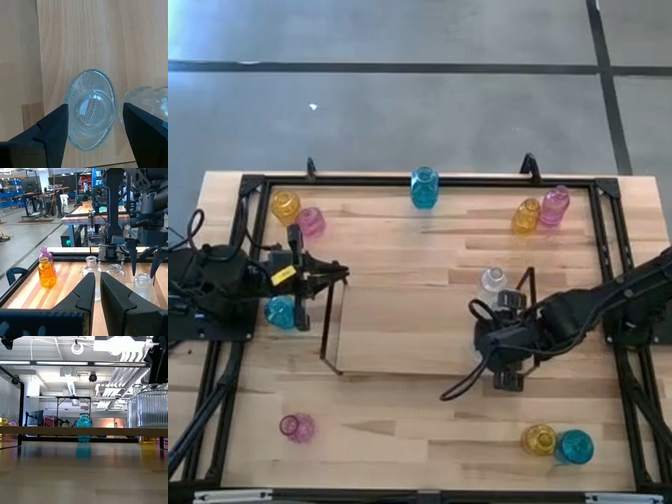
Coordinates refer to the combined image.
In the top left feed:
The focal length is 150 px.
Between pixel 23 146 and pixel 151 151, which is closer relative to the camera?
pixel 23 146

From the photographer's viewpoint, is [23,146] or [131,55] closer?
[23,146]

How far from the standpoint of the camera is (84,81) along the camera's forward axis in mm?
184

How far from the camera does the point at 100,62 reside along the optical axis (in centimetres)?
19.5

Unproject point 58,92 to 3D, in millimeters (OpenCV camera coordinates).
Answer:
(-32, 11, 187)

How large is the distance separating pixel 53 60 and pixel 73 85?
0.128 ft

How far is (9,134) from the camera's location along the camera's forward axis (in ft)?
0.723

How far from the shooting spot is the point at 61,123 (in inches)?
3.20

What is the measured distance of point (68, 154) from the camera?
18.7cm

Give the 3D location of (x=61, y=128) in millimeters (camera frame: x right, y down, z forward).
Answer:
(-12, 24, 82)

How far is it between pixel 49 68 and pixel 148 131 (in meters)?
0.142

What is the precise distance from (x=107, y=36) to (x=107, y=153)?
0.150m

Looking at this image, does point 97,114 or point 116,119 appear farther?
point 116,119

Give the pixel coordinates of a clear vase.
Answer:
(89,108)

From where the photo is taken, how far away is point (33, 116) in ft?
0.739

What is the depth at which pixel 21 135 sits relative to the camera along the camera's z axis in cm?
6.3

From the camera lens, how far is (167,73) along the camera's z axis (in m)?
0.205

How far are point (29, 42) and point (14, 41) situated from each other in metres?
0.021
